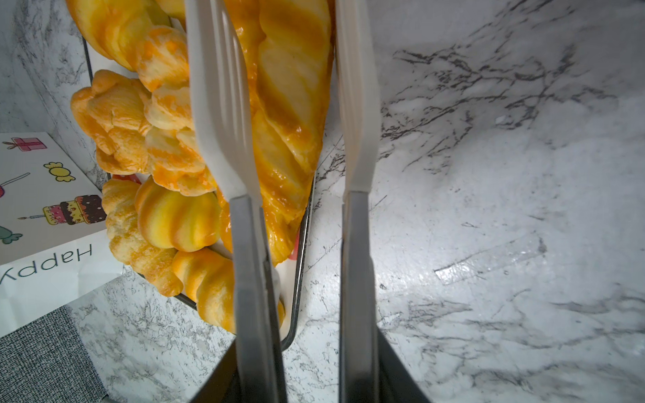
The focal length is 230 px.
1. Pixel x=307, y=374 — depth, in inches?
9.4 inches
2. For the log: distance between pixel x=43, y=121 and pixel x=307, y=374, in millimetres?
508 millimetres
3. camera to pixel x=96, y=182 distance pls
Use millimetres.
316 millimetres
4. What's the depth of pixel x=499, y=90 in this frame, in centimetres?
12.1 centimetres
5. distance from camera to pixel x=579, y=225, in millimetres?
124 millimetres
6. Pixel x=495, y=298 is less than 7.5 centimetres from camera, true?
no
